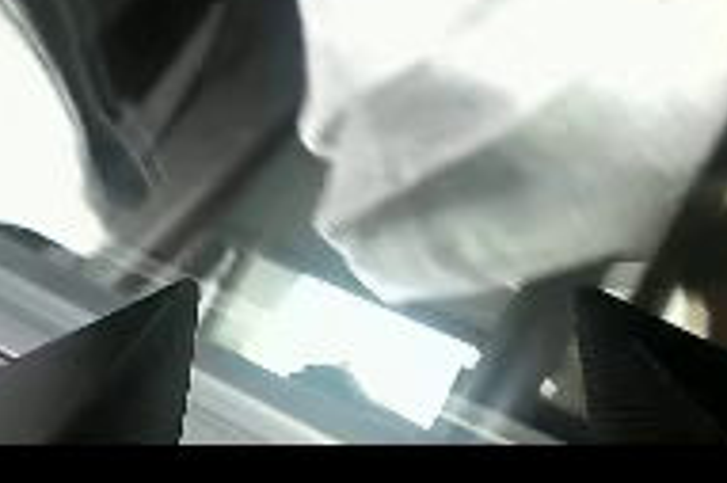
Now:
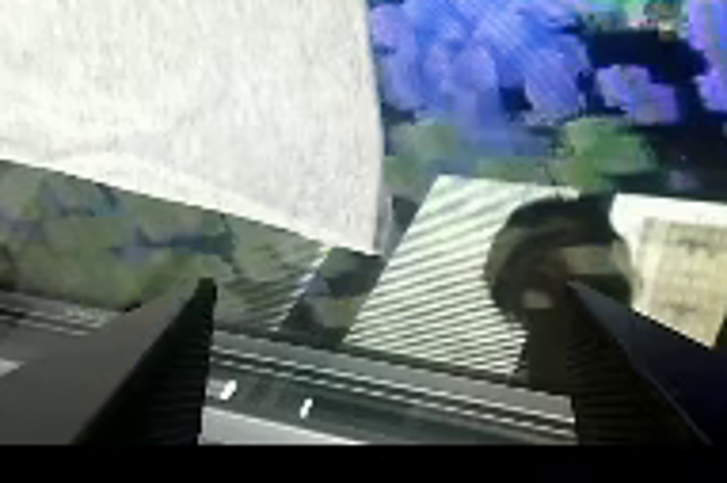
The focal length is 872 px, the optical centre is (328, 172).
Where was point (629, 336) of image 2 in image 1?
on the gripper
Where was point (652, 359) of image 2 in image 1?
on the gripper
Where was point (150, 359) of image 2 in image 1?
on the gripper
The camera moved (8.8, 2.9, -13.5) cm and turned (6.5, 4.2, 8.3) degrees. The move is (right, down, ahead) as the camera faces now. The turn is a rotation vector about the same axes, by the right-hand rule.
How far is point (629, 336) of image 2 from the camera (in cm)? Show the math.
Same point in image 1: it moves with the camera, so can't triangulate
Estimated depth ~ 13.4 cm
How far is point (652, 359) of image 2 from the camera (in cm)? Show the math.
Same point in image 1: it moves with the camera, so can't triangulate
Estimated depth ~ 12.4 cm
